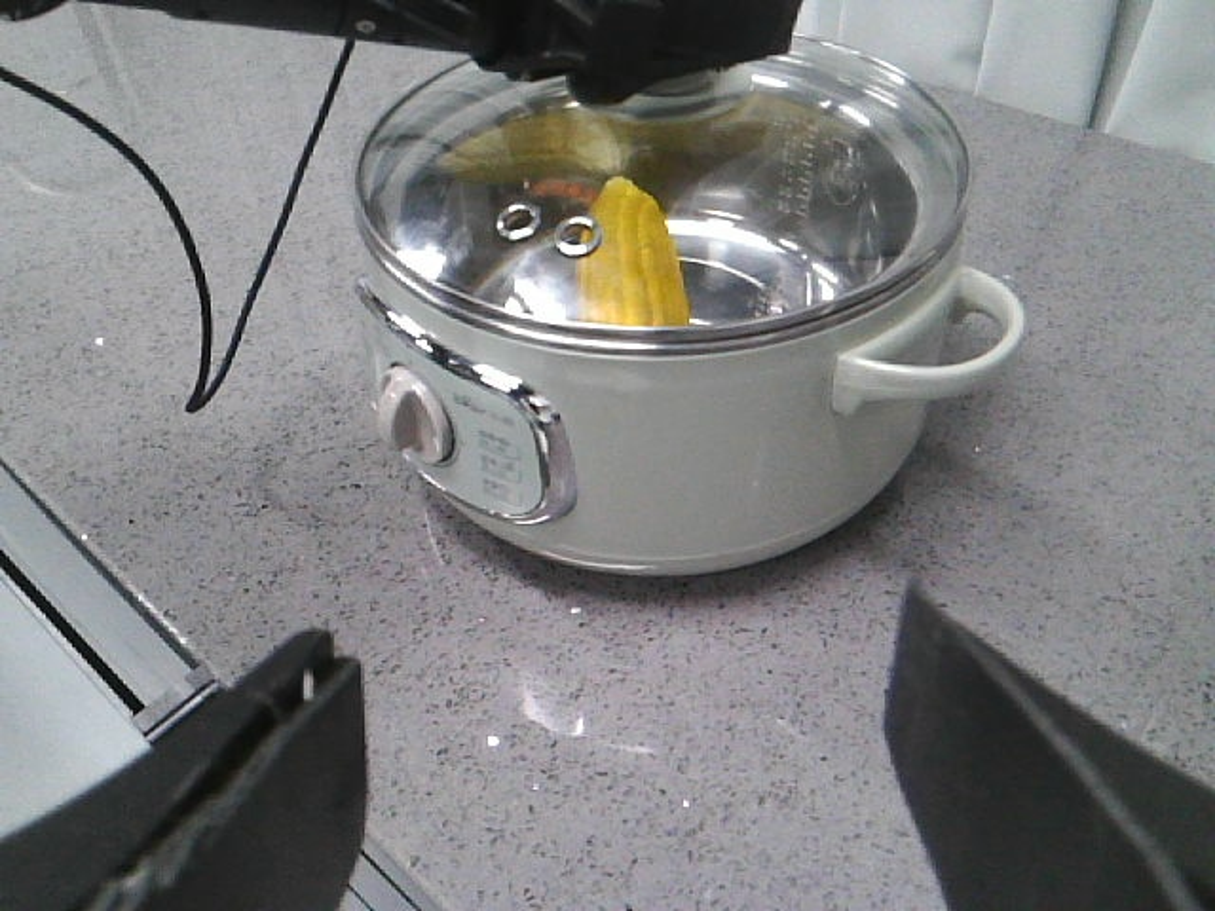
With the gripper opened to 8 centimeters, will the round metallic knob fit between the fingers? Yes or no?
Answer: Yes.
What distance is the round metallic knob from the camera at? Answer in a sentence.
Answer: Seen from the camera, the round metallic knob lies at a depth of 34.3 centimeters.
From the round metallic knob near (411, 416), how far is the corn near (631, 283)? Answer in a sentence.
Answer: From the round metallic knob near (411, 416) to the corn near (631, 283) it is 10.7 centimeters.
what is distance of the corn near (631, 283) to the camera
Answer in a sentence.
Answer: Measured from the camera, the corn near (631, 283) is 38.3 centimeters away.
